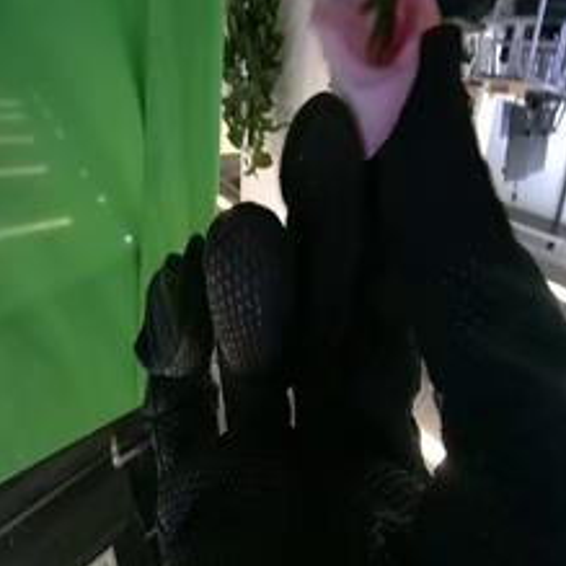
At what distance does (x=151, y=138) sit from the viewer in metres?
1.151

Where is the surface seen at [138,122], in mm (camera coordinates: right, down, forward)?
(-553, -345, 1112)

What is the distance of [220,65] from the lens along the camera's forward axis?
1.307m

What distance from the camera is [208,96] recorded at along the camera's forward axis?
128.7cm

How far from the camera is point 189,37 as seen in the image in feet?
3.891

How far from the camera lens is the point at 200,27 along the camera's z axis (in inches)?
47.59

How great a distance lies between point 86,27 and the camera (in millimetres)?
948

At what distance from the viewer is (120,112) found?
1.060m

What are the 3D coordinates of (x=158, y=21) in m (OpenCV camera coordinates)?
(-0.470, -0.557, 1.099)

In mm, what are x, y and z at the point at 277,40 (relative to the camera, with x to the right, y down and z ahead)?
(-45, -1196, 2544)

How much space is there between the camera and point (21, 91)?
34.12 inches

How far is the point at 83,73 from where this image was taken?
964 millimetres
